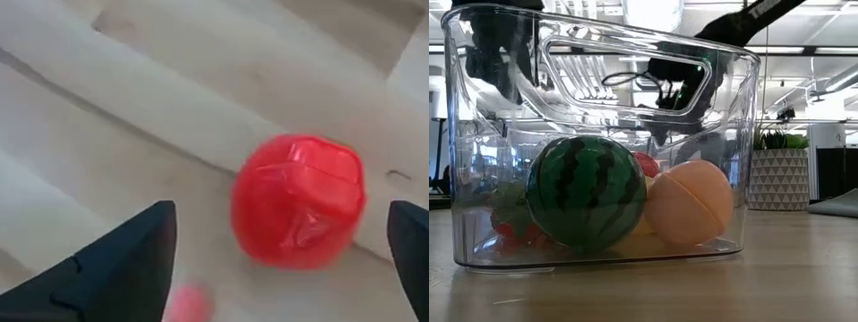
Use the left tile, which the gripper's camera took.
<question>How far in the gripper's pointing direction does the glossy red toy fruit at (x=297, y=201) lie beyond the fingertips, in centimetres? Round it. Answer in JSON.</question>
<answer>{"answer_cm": 5}</answer>
